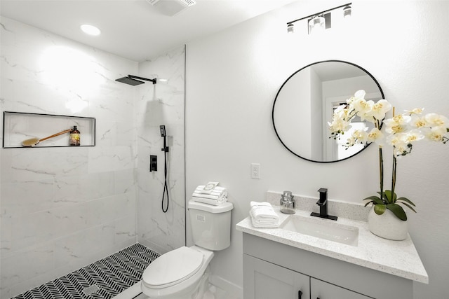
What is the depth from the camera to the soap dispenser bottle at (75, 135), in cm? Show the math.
Opposite edges: (74, 125), (74, 146)
Real size parallel to the image plane ≈ 22.2 cm
Apparent size = 146 − 125 = 21 px
Focal length ≈ 220 px
Depth = focal length × real size ÷ apparent size = 220 × 22.2 ÷ 21 = 232.6 cm
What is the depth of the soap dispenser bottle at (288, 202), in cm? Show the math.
Opposite edges: (287, 190), (287, 214)
Real size parallel to the image plane ≈ 17.3 cm
Apparent size = 214 − 190 = 24 px
Depth = focal length × real size ÷ apparent size = 220 × 17.3 ÷ 24 = 158.6 cm
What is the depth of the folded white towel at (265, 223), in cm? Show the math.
Opposite edges: (251, 223), (279, 224)
Real size parallel to the image plane ≈ 17.2 cm
Apparent size = √((279 − 251)² + (224 − 223)²) = 28 px
Depth = focal length × real size ÷ apparent size = 220 × 17.2 ÷ 28 = 135.1 cm
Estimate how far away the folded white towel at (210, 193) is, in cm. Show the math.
Opposite edges: (193, 192), (227, 193)
Real size parallel to the image plane ≈ 30.8 cm
Apparent size = √((227 − 193)² + (193 − 192)²) = 34 px
Depth = focal length × real size ÷ apparent size = 220 × 30.8 ÷ 34 = 199.3 cm
